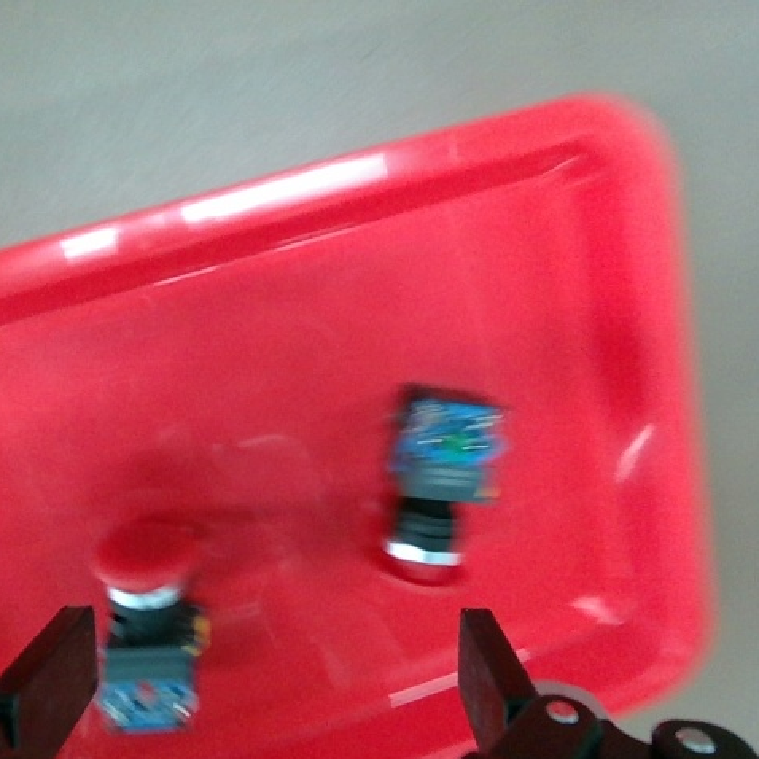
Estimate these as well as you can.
(1) What gripper opening do I need for the red-capped button?
Solution: It measures about 0.039 metres.
(2) the depth at the red tray?
Solution: The depth is 0.234 metres.
